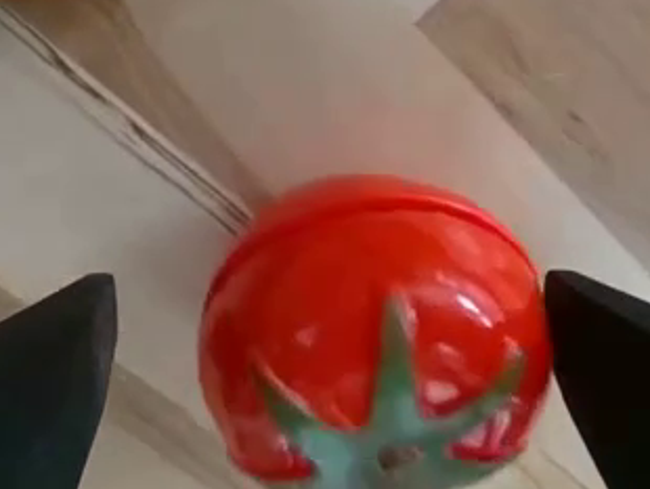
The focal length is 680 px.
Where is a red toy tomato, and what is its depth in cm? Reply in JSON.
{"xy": [376, 353], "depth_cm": 8.8}
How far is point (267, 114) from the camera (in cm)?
12.2
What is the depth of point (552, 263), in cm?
13.8
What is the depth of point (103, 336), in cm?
10.1
